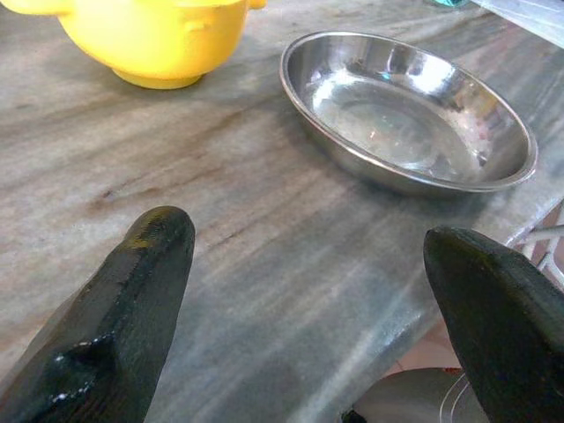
Query: What depth would a depth sensor at the camera report for the steel plate at 415,111 in cm? Digits only.
Result: 24.4
Query: Point 33,208 closer than 5 cm to the lens?
Result: no
Query: Which is further off, point 251,56 or point 249,221?
Result: point 251,56
Query: Give me the depth of point 93,23. Give it in cm. Digits only.
Result: 16.5
Query: Find the distance between point 242,289 and the camera. Give it in cm. Digits only.
Result: 13.2
